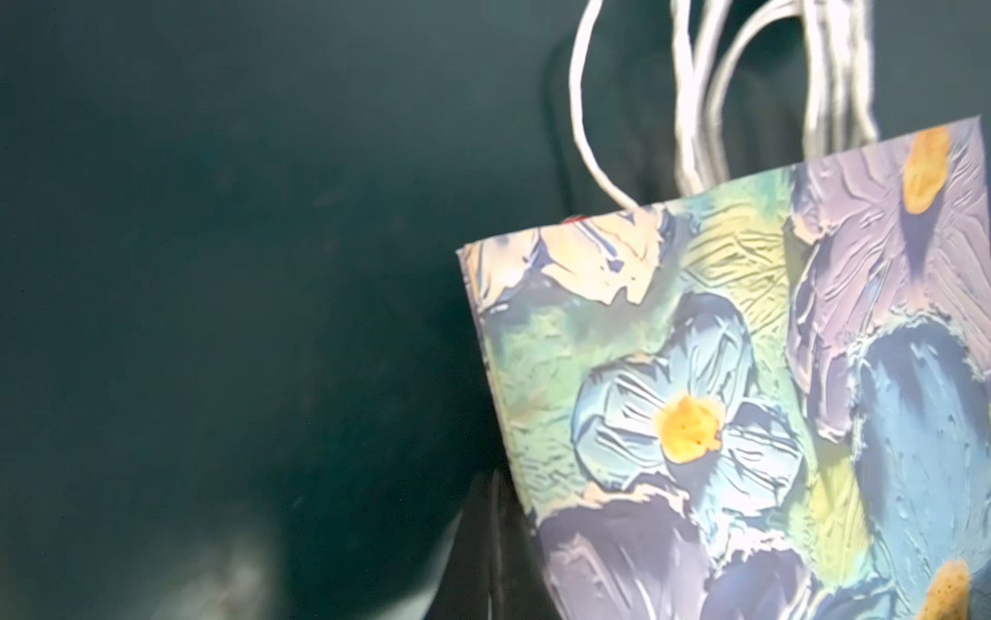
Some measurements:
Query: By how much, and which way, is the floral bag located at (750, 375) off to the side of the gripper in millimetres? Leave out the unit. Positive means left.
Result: -77
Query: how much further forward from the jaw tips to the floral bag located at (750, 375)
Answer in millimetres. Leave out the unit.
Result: 19
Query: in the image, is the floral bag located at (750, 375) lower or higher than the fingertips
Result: higher
